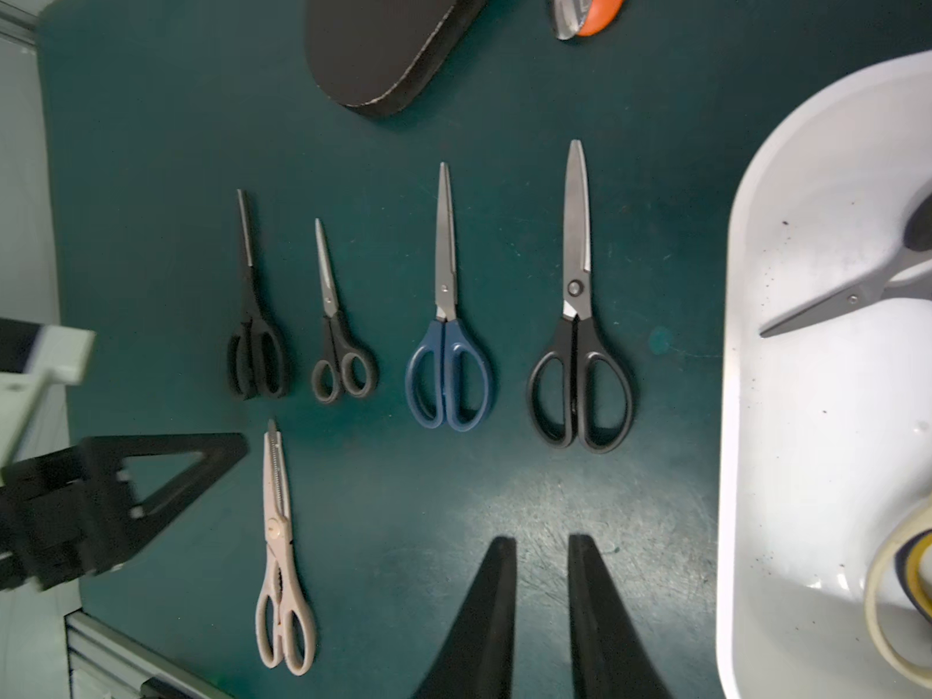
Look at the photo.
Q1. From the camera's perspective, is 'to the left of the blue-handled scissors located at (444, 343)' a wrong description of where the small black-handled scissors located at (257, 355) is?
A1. no

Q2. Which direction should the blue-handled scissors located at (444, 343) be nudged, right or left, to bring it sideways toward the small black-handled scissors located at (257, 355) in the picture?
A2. left

